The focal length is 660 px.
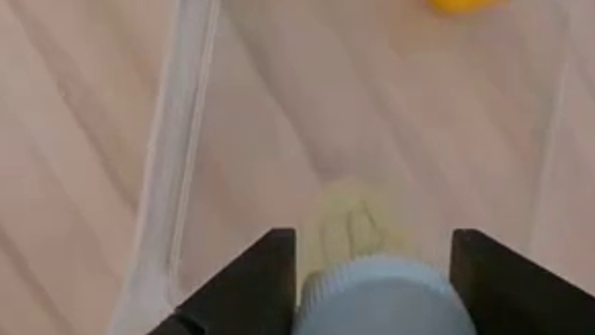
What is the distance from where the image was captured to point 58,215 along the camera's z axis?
0.207m

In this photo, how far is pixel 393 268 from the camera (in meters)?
0.085

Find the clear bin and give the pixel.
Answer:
(191,158)

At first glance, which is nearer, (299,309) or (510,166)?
(299,309)

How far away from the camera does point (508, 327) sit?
0.270ft

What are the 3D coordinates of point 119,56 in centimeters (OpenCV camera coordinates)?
(-5.5, -3.5, 20.7)

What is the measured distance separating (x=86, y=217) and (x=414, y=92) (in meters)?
0.113

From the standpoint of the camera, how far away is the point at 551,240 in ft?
0.753

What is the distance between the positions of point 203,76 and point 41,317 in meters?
0.090

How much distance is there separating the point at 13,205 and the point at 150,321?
0.182 feet

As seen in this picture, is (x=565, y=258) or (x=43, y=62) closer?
(x=43, y=62)

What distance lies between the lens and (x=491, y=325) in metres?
0.087

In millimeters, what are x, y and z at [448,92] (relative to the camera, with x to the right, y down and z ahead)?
(51, -25, 221)

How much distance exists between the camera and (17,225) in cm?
20.6

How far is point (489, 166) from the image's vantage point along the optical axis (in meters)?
0.225

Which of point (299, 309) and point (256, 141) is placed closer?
point (299, 309)

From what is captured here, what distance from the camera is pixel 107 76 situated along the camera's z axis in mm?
207

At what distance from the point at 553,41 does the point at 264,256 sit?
17.2 cm
